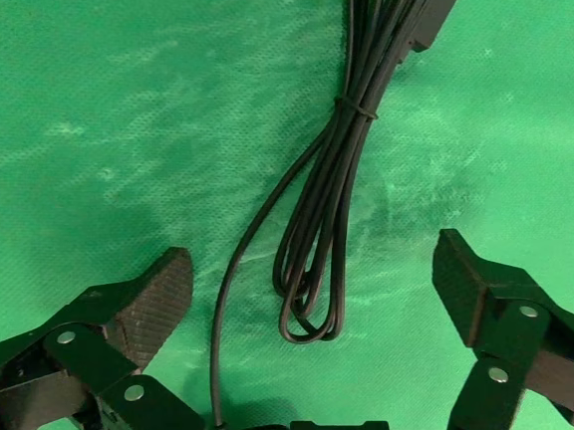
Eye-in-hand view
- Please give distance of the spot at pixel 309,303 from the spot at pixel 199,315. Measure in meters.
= 0.037
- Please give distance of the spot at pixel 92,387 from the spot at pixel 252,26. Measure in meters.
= 0.105
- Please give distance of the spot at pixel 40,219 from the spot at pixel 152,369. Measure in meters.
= 0.061
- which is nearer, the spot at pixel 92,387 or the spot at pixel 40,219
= spot at pixel 92,387
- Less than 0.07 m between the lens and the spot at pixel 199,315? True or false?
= false
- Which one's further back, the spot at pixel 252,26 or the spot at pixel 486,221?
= spot at pixel 486,221
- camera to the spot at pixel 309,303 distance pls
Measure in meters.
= 0.149
